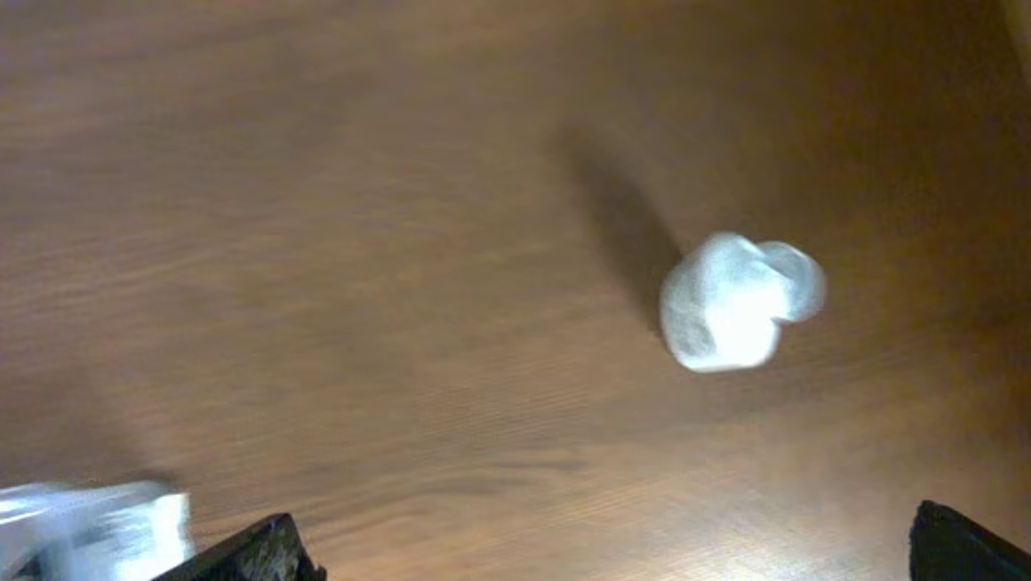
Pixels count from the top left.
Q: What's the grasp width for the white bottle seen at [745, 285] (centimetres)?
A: 6.1 cm
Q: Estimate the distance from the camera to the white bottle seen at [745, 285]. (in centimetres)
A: 26.4 cm
